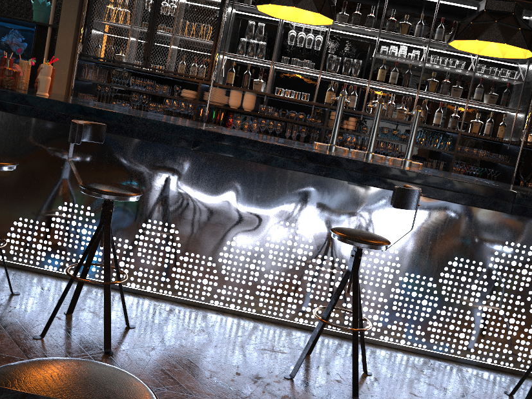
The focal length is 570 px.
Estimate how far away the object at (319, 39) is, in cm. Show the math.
Opposite edges: (320, 30), (318, 51)
Real size ≈ 24.5 cm
Apparent size = √((320 − 318)² + (51 − 30)²) = 21 px
Distance from the camera = focal length × real size / apparent size = 570 × 24.5 / 21 = 665.0 cm
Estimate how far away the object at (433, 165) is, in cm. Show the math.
Opposite edges: (422, 162), (444, 166)
Real size ≈ 26.3 cm
Apparent size = √((444 − 422)² + (166 − 162)²) = 22 px
Distance from the camera = focal length × real size / apparent size = 570 × 26.3 / 22 = 681.4 cm
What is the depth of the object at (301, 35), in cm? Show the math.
Opposite edges: (303, 26), (301, 47)
Real size ≈ 25.2 cm
Apparent size = √((303 − 301)² + (47 − 26)²) = 21 px
Distance from the camera = focal length × real size / apparent size = 570 × 25.2 / 21 = 684.0 cm
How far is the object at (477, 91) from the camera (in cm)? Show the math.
Opposite edges: (482, 78), (477, 101)
Real size ≈ 27.6 cm
Apparent size = √((482 − 477)² + (101 − 78)²) = 24 px
Distance from the camera = focal length × real size / apparent size = 570 × 27.6 / 24 = 655.5 cm
